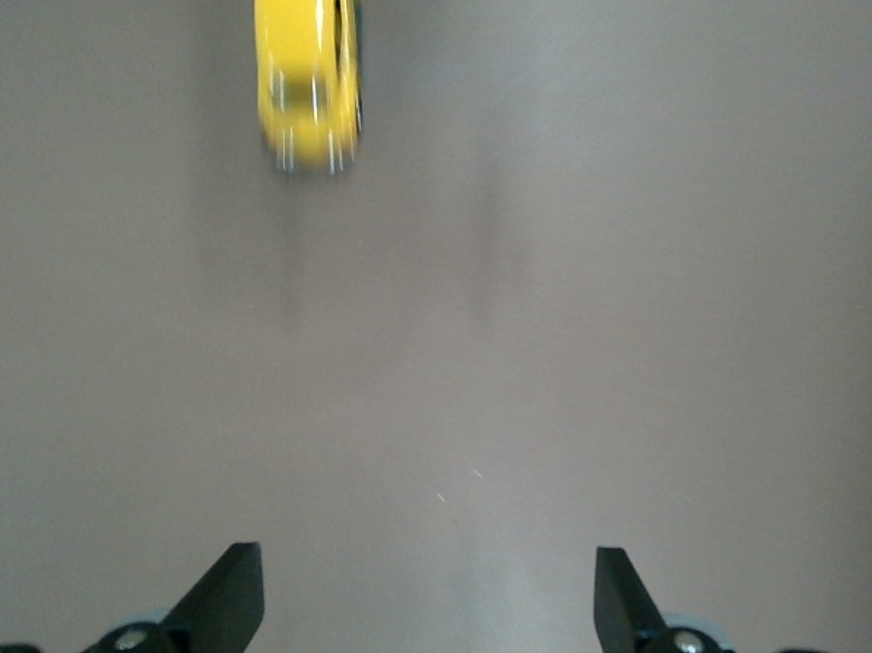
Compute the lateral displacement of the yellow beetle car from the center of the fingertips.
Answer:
It comes to 5.8 cm to the left.
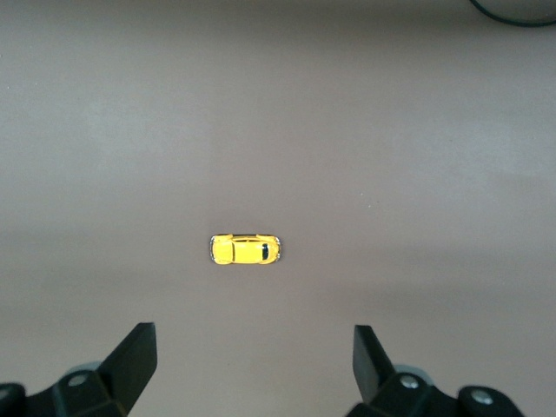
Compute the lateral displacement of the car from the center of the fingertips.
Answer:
It comes to 3.8 cm to the left.
